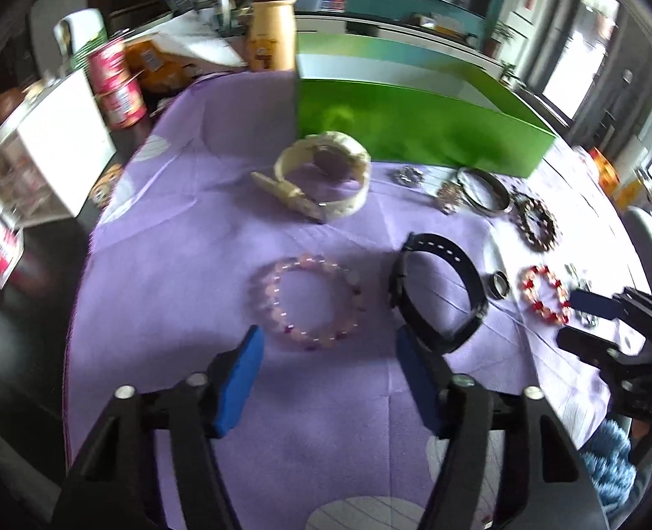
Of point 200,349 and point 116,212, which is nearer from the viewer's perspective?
point 200,349

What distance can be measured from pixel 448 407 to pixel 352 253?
0.111m

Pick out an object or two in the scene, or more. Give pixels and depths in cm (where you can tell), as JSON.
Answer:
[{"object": "pink bead bracelet", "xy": [277, 313]}, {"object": "white box", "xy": [61, 133]}, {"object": "white watch", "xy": [324, 171], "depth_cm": 18.7}, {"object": "purple flowered cloth", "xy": [167, 256], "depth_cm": 14.8}]

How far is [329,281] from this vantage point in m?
0.151

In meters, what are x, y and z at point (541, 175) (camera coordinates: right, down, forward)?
(0.297, -0.122, 0.252)

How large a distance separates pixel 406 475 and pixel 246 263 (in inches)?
6.03

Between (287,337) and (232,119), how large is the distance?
22.3 centimetres

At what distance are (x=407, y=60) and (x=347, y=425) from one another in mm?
419

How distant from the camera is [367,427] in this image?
113 millimetres

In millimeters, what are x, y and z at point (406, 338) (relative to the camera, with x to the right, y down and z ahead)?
(35, 32, 106)

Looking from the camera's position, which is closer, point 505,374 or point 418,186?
point 505,374

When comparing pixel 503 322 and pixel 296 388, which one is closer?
pixel 296 388

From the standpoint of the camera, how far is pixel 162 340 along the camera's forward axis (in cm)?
12.3

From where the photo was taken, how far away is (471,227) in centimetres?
18.4

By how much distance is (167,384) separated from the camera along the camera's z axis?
0.112 m

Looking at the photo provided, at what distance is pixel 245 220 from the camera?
167mm

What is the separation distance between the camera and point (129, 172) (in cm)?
18.1

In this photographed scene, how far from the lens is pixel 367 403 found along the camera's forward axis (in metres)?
0.119
